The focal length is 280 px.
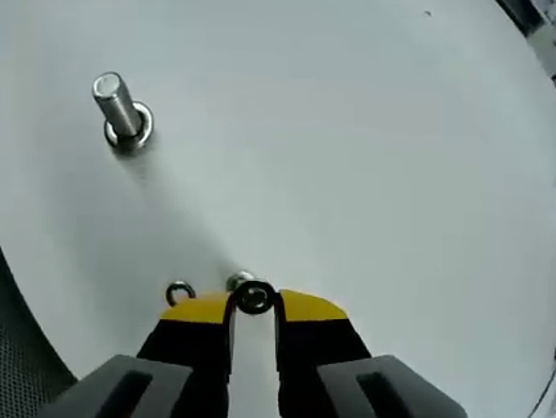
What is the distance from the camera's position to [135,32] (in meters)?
0.190

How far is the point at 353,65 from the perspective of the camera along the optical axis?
24.2cm

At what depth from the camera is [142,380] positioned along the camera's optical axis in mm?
54

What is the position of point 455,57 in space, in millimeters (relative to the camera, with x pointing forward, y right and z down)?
(305, 271, -206)

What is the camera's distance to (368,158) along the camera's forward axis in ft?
0.735

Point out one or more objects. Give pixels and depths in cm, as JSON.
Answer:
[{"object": "stud", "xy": [115, 106], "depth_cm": 12.5}, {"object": "small washer", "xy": [254, 297], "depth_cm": 12.2}]

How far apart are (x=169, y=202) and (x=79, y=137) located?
0.089 m

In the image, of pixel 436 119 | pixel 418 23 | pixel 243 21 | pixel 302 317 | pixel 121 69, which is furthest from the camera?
pixel 418 23

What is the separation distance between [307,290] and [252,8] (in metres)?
0.262

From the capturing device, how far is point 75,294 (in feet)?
0.488

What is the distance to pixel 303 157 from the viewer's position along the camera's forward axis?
0.209 metres

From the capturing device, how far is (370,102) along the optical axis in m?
0.237

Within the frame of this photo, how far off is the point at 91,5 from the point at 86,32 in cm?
4.5

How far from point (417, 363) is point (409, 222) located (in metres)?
0.133

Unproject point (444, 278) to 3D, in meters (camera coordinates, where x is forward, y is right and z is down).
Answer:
(0.227, 0.160, 0.071)

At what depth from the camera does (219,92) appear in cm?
20.0

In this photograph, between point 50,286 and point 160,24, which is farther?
point 160,24

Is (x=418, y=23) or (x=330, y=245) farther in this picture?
(x=418, y=23)
